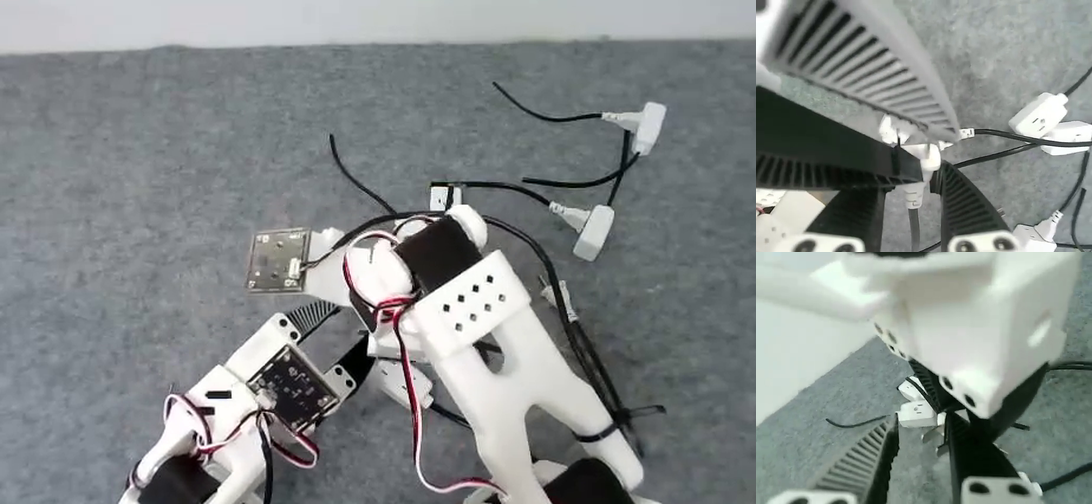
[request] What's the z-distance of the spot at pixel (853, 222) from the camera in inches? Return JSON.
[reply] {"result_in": 3.2}
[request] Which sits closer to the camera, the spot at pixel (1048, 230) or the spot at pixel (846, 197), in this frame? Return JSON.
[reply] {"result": "spot at pixel (846, 197)"}
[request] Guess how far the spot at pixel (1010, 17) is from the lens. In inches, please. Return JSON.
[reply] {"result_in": 8.6}
